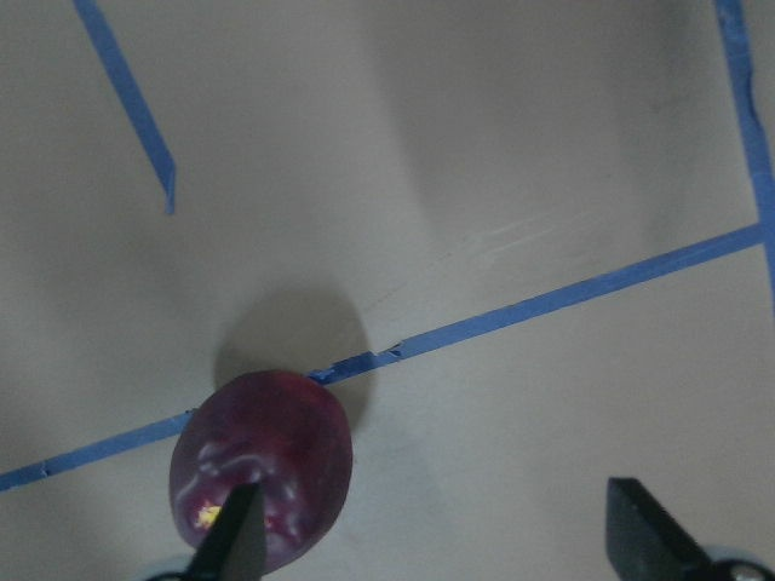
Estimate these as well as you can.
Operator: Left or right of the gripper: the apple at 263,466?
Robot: left
